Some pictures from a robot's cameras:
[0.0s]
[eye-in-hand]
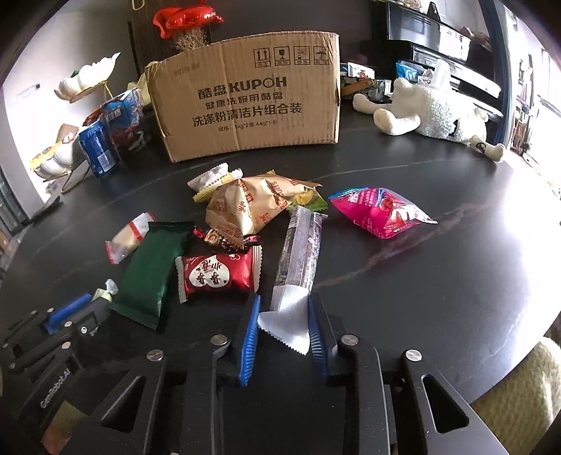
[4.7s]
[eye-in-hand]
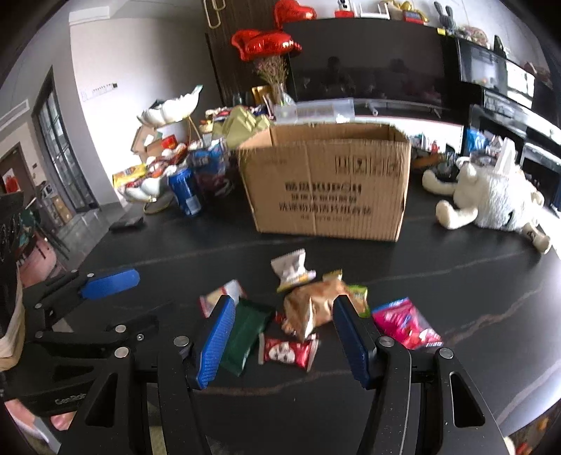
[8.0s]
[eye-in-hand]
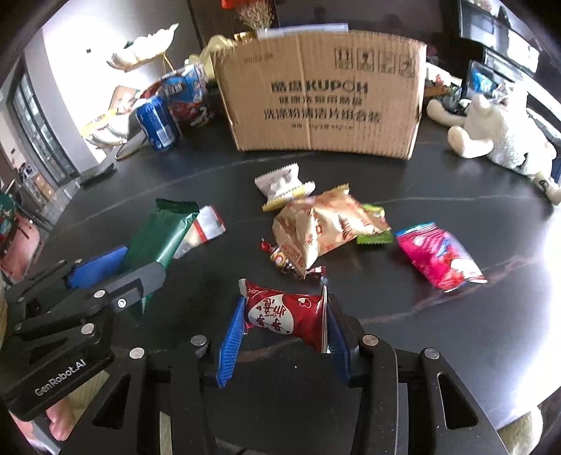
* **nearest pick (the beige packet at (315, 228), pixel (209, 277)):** the beige packet at (315, 228)
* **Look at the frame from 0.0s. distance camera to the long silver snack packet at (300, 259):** 13 cm
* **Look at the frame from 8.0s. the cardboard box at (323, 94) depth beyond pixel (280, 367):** 6 cm
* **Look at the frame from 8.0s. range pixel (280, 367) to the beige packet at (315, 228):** 10 cm
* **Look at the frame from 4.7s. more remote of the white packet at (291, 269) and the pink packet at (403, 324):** the white packet
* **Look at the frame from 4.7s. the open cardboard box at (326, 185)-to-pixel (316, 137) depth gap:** 9 cm
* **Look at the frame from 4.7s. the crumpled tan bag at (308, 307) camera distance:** 21 cm
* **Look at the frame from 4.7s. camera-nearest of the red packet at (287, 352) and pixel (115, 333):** pixel (115, 333)
